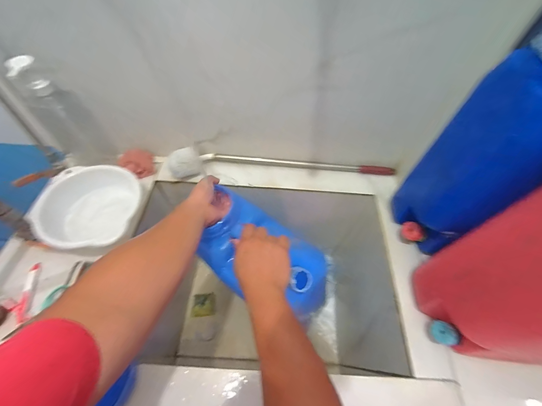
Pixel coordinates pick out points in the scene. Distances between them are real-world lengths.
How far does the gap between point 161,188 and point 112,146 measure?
6.64 inches

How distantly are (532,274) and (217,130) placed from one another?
609 mm

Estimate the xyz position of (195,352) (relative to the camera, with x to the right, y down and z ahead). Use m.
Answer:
(-0.240, 0.477, 0.808)

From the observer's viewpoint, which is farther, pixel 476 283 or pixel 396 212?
pixel 396 212

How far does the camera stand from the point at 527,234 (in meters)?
0.30

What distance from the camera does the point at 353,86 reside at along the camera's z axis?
539 millimetres

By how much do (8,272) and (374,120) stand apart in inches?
34.37

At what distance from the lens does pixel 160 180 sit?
2.246ft

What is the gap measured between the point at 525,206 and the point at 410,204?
0.23 metres

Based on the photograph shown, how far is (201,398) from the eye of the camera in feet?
1.42

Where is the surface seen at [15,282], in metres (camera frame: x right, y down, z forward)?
(-0.523, 0.163, 0.521)

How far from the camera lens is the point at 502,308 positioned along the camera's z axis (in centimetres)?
33.8

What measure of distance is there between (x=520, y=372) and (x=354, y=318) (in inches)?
17.50

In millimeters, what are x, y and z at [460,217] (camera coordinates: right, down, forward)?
(320, 25, 430)

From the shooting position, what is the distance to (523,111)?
33.1 cm

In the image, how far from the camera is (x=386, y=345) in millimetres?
705

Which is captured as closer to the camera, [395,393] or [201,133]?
[395,393]

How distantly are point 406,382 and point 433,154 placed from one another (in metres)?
0.41

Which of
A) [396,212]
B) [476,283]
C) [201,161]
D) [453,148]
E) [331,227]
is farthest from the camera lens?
[331,227]

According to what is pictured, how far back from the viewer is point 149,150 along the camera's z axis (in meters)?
0.69

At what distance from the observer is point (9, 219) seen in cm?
48.1

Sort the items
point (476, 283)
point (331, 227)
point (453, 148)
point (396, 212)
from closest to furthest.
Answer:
point (476, 283) → point (453, 148) → point (396, 212) → point (331, 227)

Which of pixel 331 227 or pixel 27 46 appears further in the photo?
pixel 331 227
